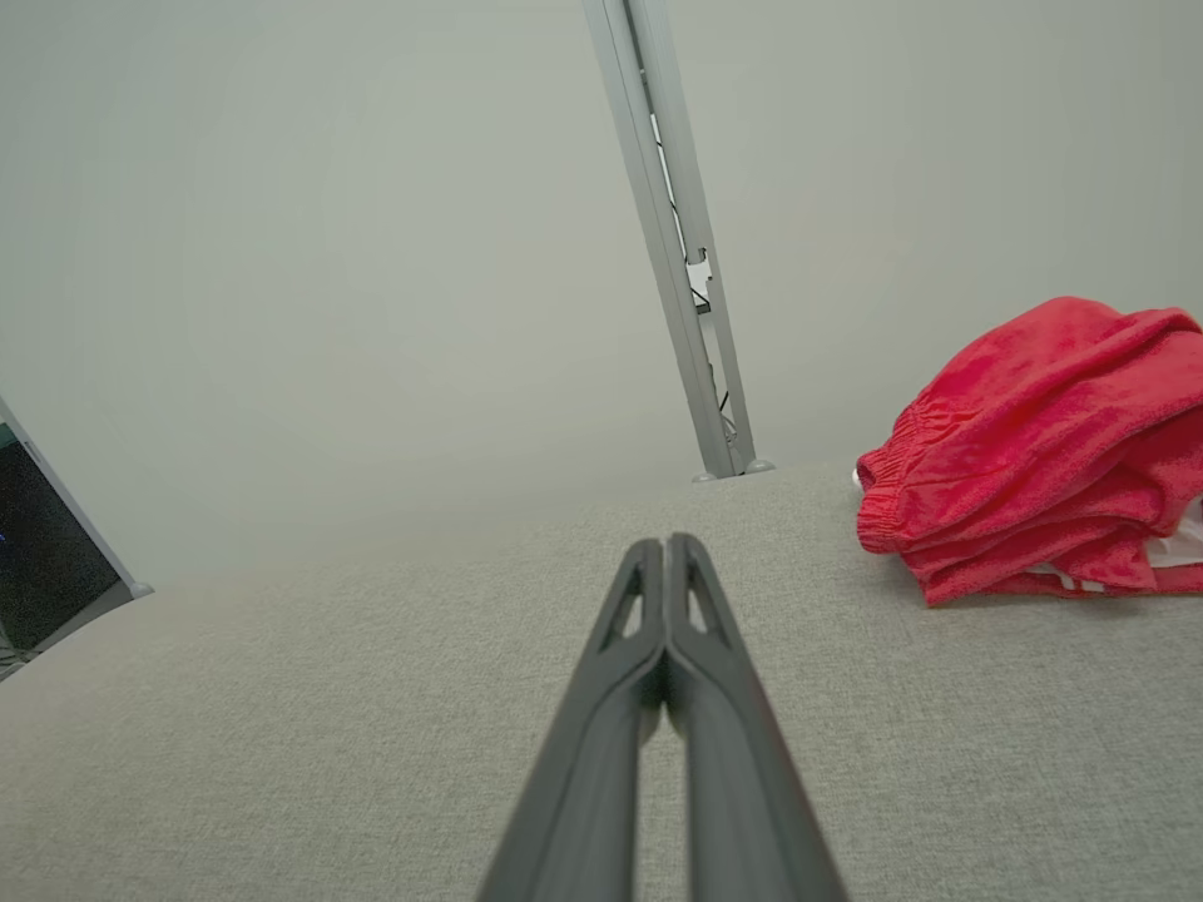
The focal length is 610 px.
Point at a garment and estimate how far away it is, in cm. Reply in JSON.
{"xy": [1089, 470], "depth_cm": 23.1}
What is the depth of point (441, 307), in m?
0.73
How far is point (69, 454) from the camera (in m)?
0.89
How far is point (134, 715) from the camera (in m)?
0.37
